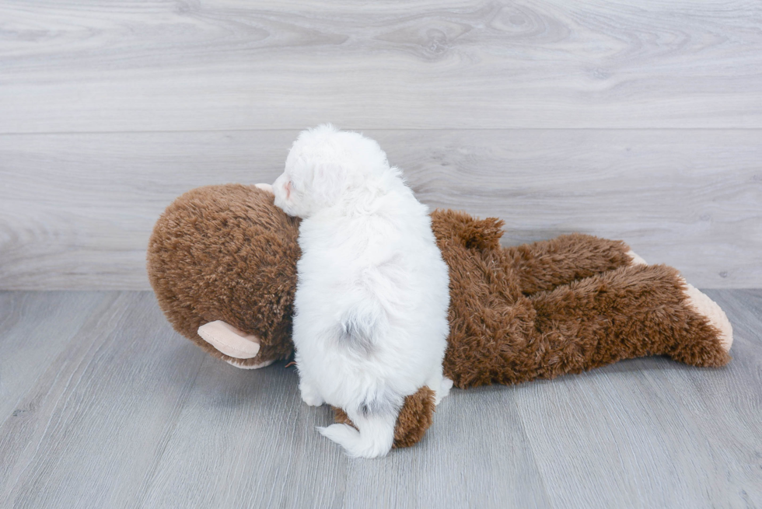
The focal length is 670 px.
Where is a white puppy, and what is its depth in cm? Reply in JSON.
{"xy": [361, 286], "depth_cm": 46.2}
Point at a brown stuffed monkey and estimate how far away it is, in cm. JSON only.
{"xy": [488, 296], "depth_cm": 55.4}
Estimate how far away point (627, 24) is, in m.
0.580
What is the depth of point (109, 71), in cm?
60.8
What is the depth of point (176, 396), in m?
0.549
